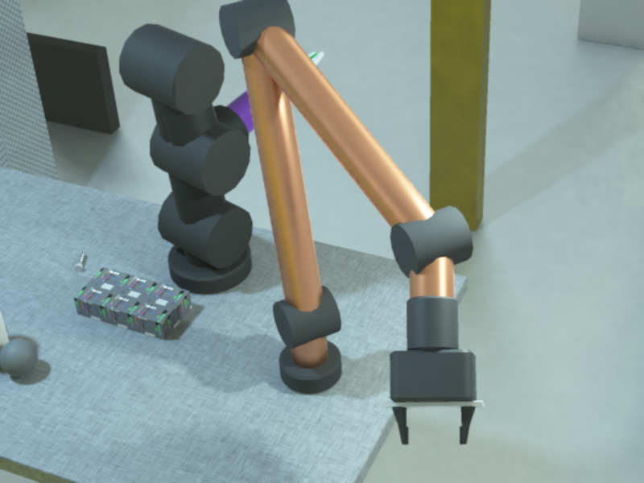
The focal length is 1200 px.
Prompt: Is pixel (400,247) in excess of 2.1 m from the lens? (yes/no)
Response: no

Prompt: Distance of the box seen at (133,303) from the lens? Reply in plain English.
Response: The camera sees the box seen at (133,303) at a depth of 1.89 m.

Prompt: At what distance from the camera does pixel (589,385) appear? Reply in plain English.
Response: From where the picture was taken, pixel (589,385) is about 2.81 m away.

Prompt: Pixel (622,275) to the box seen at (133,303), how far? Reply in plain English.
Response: As the crow flies, pixel (622,275) to the box seen at (133,303) is 1.63 m.

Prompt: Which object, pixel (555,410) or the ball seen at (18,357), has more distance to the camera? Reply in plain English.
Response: Ranking pixel (555,410) and the ball seen at (18,357) by depth, the farther comes out as pixel (555,410).

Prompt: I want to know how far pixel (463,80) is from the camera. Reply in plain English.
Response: As far as I can tell, pixel (463,80) is 3.03 m from the camera.

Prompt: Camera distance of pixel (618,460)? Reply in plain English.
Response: Looking through the camera, pixel (618,460) is about 2.62 m away.

